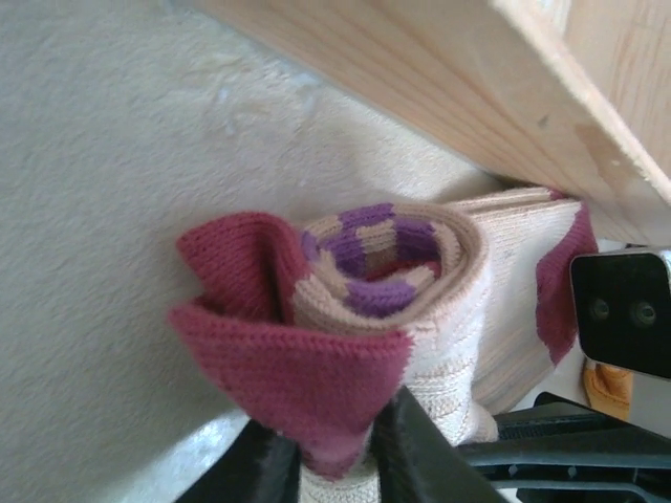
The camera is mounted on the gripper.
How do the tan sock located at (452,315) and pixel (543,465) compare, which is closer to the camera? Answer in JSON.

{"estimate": "tan sock located at (452,315)"}

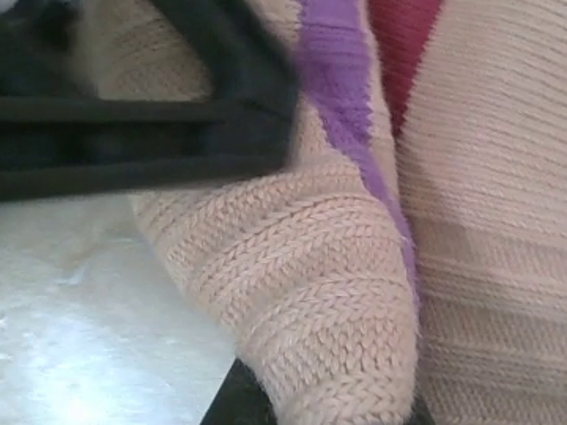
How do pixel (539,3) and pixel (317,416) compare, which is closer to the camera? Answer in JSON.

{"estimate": "pixel (317,416)"}

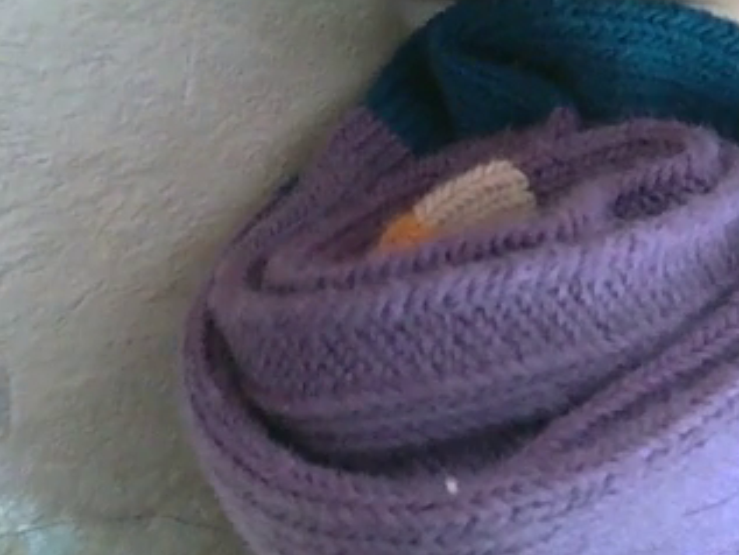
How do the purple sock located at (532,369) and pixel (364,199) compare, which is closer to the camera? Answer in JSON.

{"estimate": "purple sock located at (532,369)"}

